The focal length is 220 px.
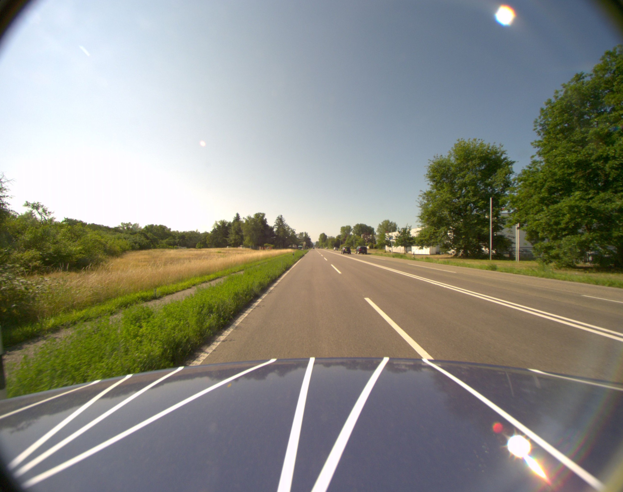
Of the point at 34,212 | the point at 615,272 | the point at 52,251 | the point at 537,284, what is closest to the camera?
the point at 537,284

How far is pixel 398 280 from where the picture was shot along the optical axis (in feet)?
31.9

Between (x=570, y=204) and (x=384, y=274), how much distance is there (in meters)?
12.6

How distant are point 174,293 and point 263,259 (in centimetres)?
1810

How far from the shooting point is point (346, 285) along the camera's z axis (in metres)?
9.11

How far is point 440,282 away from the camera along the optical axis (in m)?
9.27

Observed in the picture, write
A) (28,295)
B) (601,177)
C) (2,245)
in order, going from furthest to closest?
1. (601,177)
2. (2,245)
3. (28,295)

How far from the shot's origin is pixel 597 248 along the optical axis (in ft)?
42.0

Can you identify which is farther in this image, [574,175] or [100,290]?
[574,175]

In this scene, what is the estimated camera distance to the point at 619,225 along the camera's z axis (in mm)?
12583

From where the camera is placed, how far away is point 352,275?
39.4 ft

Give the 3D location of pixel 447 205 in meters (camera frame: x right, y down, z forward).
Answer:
(16.14, -5.17, 26.23)

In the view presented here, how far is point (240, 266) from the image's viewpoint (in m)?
17.2

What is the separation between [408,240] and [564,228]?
33.6m

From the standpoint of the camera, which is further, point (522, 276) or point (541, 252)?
point (541, 252)

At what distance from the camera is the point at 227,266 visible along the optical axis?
53.1 feet

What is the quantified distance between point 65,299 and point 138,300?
5.10 feet

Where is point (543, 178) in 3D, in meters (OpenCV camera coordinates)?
(16.57, -5.03, 15.69)

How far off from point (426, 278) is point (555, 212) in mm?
10578

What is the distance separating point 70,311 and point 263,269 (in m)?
8.02

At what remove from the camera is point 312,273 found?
13544 millimetres

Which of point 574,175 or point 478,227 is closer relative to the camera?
point 574,175

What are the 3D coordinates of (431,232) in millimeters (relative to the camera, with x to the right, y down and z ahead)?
(16179, -2095, 29732)
